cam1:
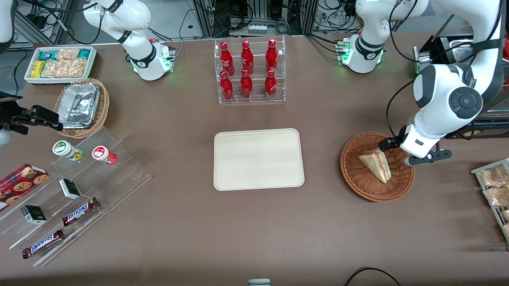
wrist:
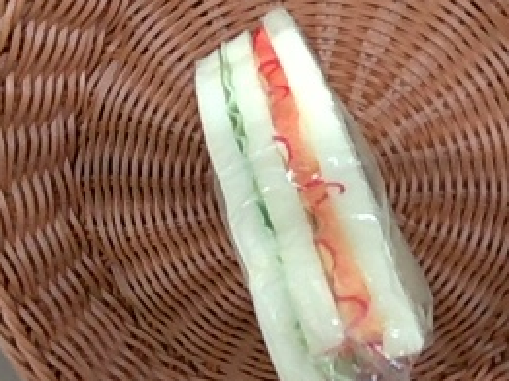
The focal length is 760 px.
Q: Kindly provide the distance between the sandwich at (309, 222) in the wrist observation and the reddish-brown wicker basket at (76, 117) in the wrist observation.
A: About 145 mm.
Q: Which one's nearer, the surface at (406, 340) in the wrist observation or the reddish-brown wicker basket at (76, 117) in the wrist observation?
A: The surface at (406, 340) in the wrist observation.
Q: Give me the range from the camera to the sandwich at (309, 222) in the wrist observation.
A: About 244 mm.
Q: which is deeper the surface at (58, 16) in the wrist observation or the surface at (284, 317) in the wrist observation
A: The surface at (58, 16) in the wrist observation.
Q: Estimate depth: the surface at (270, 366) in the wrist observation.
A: About 351 mm.
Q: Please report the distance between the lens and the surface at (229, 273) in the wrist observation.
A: About 344 mm.
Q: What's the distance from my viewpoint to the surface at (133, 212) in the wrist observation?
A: About 348 mm.
